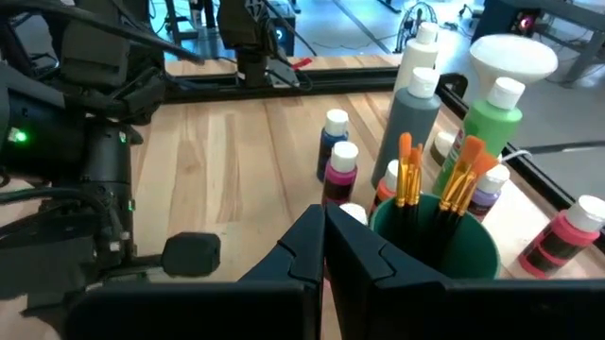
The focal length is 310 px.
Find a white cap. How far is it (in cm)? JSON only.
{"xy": [505, 93], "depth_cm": 30.4}
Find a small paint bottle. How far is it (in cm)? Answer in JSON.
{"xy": [572, 230], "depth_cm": 28.2}
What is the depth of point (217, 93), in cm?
55.4
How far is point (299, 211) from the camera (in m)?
0.380
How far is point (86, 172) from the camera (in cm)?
21.9
